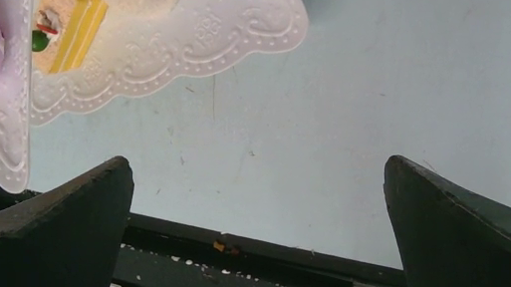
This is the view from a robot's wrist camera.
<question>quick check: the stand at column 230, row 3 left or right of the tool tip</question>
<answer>Left</answer>
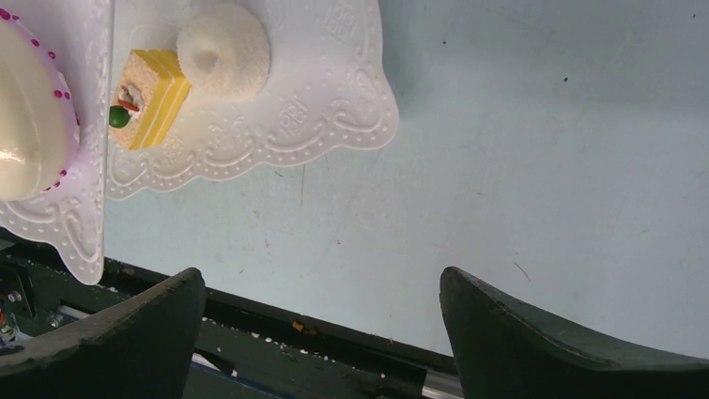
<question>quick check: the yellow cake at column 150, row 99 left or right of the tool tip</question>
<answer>Left</answer>
